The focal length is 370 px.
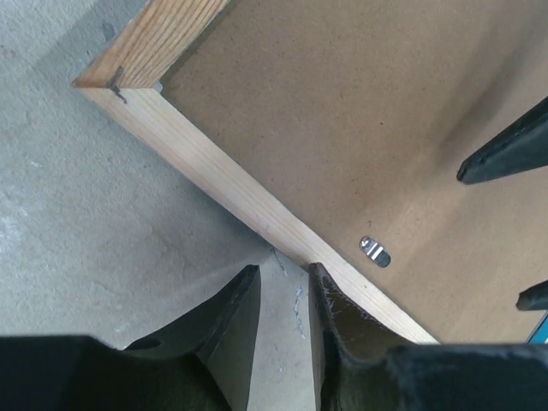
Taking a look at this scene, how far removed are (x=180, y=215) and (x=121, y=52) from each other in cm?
6.1

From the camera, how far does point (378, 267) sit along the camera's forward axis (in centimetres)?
18.2

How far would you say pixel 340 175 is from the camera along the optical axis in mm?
158

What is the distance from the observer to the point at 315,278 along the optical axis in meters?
0.12

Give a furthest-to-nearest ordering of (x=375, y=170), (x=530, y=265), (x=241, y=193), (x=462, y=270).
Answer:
(x=530, y=265), (x=462, y=270), (x=375, y=170), (x=241, y=193)

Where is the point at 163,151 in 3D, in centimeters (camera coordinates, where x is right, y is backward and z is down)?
(-3.5, -11.9, -1.7)

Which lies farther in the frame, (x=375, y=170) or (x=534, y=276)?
(x=534, y=276)

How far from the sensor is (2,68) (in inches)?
4.43

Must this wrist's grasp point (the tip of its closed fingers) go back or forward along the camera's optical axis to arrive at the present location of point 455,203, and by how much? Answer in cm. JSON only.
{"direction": "forward", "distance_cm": 4.5}

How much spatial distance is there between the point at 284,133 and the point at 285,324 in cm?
9.3

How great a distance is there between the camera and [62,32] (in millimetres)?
115

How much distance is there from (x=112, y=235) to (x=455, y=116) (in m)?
0.16

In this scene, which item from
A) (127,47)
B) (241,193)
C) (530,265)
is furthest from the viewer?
(530,265)

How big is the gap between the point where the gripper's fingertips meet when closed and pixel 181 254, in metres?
0.04

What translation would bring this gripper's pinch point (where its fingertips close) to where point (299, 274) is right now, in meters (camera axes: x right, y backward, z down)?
(0.007, -0.026, 0.006)

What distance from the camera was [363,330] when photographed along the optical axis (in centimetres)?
7.9

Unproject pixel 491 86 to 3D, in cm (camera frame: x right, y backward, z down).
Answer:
(11.5, -18.4, -6.3)

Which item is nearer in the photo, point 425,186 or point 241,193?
point 241,193

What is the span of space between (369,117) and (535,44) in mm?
119

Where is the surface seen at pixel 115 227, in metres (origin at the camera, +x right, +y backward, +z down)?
(-0.057, -0.136, 0.008)

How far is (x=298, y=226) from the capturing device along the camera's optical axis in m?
0.15

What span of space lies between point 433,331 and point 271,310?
110mm

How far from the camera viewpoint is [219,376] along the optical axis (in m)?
0.07

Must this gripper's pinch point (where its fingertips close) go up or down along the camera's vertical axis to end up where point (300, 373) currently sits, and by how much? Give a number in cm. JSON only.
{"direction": "down", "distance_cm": 6.2}

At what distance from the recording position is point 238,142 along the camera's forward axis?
137 mm

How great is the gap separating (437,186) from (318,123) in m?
0.08

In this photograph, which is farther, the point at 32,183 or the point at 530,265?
the point at 530,265
